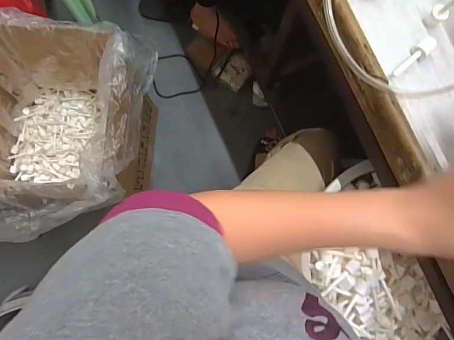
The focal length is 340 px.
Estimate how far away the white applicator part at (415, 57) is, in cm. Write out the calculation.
Edges: (388, 76), (435, 39)
Physical span ≈ 7.2 cm
Span in the image = √((435 - 388)² + (76 - 39)²) = 60 px
Depth = focal length × physical span / span in the image = 340 × 7.2 / 60 = 40.8 cm
